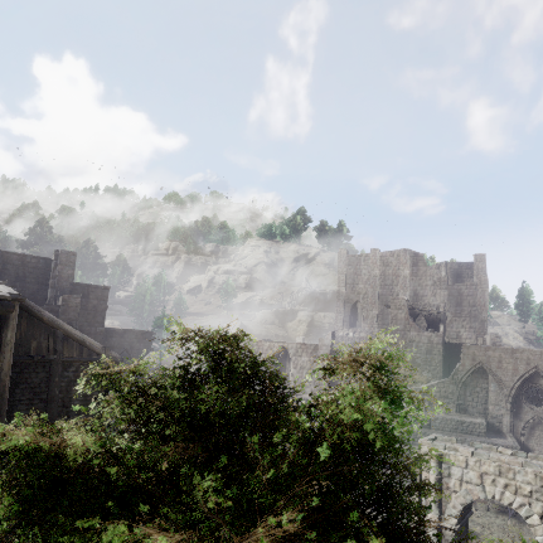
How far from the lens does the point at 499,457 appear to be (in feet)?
49.5

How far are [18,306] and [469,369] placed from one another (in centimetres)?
3286

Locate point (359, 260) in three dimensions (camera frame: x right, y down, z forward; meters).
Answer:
(13.51, -1.60, 60.40)

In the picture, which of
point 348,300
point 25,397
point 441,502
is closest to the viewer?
point 441,502

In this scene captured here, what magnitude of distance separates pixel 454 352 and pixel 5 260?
4924cm

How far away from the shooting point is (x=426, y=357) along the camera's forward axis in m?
44.9

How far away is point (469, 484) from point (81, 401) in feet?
59.8

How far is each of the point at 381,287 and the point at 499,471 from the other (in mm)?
44135

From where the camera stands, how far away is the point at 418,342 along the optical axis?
4564cm

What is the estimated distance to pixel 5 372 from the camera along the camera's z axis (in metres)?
16.5

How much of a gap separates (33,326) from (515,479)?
70.8ft

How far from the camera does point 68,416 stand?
64.6 feet

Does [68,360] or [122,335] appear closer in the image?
[68,360]

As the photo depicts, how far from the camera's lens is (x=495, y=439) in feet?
95.8

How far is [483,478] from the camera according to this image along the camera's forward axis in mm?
15315

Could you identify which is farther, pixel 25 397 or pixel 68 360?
pixel 68 360

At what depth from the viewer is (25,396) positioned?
18.8 metres

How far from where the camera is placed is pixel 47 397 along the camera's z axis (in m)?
19.4

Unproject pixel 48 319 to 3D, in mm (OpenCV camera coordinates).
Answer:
(-10606, 2335, 19688)

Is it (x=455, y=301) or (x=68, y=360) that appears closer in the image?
(x=68, y=360)

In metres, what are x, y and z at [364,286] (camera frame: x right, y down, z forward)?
(14.04, 2.35, 59.29)

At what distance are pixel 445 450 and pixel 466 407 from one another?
65.3ft

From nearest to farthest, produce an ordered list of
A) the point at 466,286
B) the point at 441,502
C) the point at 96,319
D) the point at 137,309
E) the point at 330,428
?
the point at 330,428
the point at 441,502
the point at 96,319
the point at 466,286
the point at 137,309
